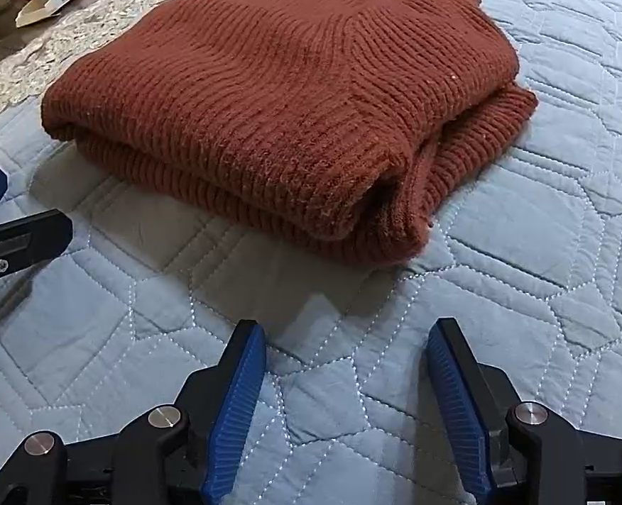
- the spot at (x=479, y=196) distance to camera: 15.0 cm
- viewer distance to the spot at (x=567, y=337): 11.5 cm
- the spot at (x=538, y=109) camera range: 17.8 cm
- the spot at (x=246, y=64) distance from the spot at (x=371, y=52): 4.6 cm
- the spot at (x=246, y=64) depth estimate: 14.9 cm
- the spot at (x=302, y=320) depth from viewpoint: 13.0 cm
